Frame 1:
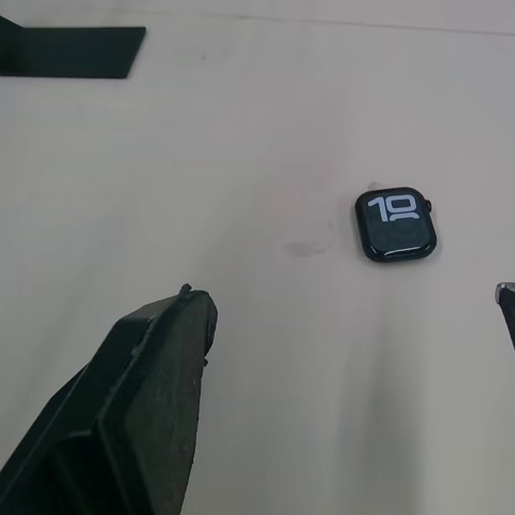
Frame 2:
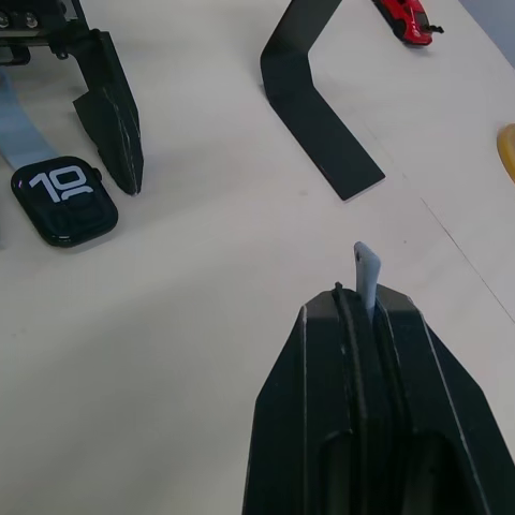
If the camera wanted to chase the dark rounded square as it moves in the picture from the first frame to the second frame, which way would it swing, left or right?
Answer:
left
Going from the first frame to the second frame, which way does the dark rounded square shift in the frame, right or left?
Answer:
left
